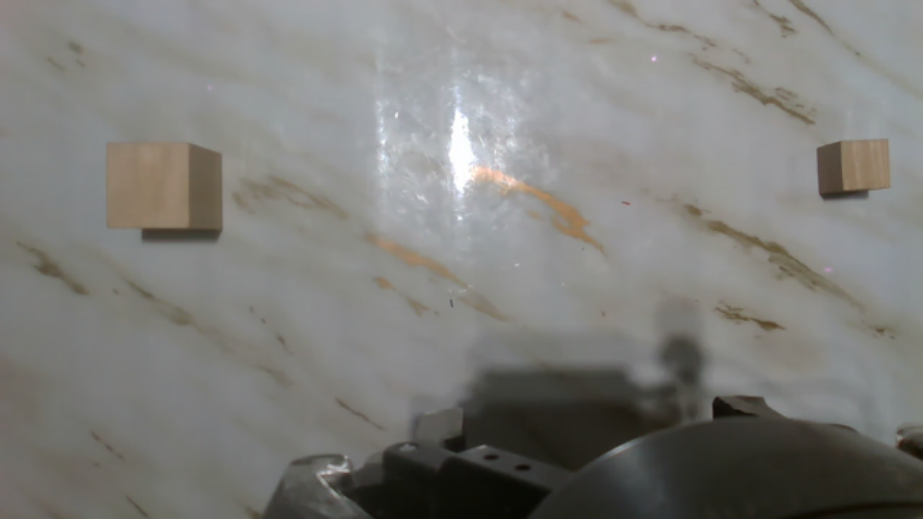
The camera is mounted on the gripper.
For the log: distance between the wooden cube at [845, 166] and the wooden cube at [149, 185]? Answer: 0.41 metres
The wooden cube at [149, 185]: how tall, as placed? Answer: 0.05 metres
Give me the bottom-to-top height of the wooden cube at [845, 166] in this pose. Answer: 0.03 metres
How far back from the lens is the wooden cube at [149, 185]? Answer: 0.38 metres
